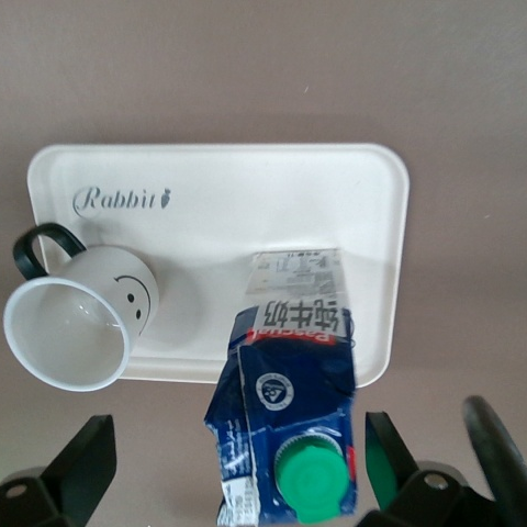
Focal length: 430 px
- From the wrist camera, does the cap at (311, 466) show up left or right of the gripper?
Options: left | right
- right
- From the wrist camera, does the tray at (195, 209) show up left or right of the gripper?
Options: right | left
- left
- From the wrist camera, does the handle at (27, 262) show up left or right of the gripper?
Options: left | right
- left
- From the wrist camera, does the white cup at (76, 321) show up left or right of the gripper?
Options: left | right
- left
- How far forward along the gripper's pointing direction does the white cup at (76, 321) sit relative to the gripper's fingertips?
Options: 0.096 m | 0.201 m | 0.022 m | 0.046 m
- 0.201 m
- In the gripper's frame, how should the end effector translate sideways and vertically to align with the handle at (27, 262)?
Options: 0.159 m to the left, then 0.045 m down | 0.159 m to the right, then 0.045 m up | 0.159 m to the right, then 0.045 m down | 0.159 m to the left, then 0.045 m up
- 0.159 m to the left, then 0.045 m up
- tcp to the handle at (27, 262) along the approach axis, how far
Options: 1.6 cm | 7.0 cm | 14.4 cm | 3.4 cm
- 14.4 cm
